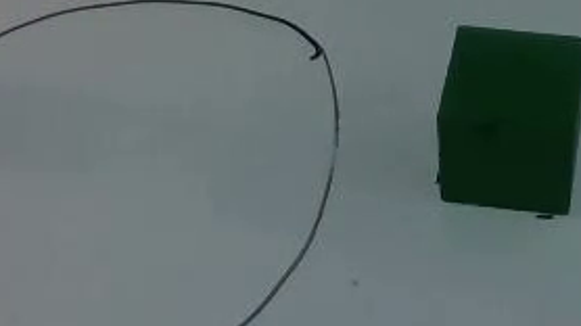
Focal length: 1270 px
Measure the green cube at pixel column 508, row 122 to the whiteboard at pixel column 113, row 180, straight line. Measure in inches.
Answer: 6.5in
Not the length, the width: how wide is the green cube at pixel column 508, row 122, in inches?
Answer: 1.9in
What's the distance from my viewpoint to the green cube at pixel column 508, row 122, in inches?
Answer: 17.5in
Give me the range from the camera to the whiteboard at pixel column 113, row 180. Measure in inches.
Answer: 19.8in
